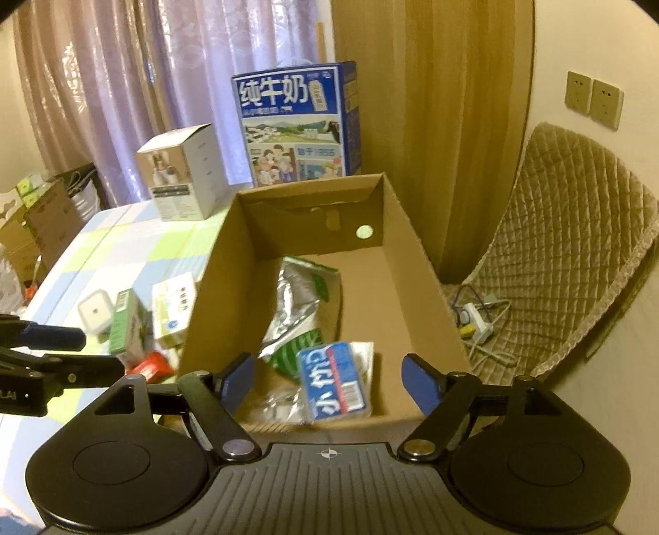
**For this image, is the camera closer to the spot at pixel (190, 64) or not, when compared with the spot at pixel (170, 158)?**
no

**How far apart are the spot at pixel (170, 158) and the spot at pixel (65, 289) in real space, point to point?**
0.379m

**Okay, the spot at pixel (209, 279) versus the spot at pixel (376, 210): which one's closer to the camera?**
the spot at pixel (209, 279)

**Range to the spot at pixel (178, 51)?**
1.024m

**Is the spot at pixel (235, 383) or the spot at pixel (65, 289) the nearer one?**
the spot at pixel (235, 383)

**What distance separates the spot at pixel (178, 51) from the spot at pixel (190, 64)?**
0.104m

**Checking: how far is the spot at pixel (235, 383) from the spot at pixel (376, 210)?**
0.392m

